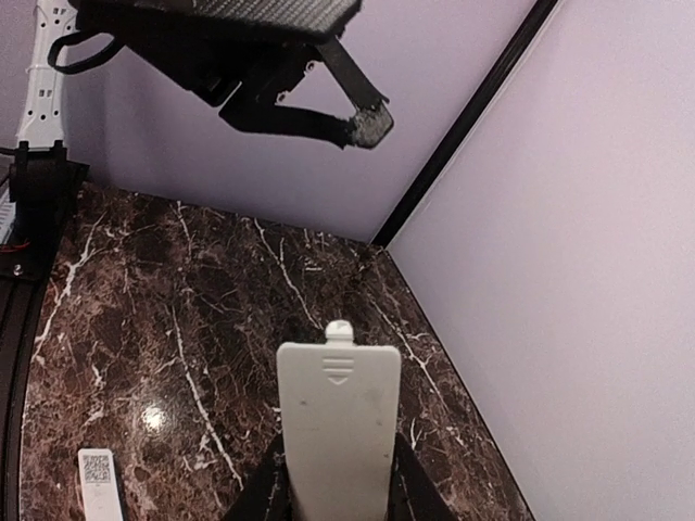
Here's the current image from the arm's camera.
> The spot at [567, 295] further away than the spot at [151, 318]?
Yes
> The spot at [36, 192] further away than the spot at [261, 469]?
Yes
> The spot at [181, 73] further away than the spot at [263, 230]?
No
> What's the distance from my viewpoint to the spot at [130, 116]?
551 millimeters
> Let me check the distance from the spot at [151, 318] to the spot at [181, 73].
397 millimeters
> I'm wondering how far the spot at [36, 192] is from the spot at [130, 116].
269 millimeters
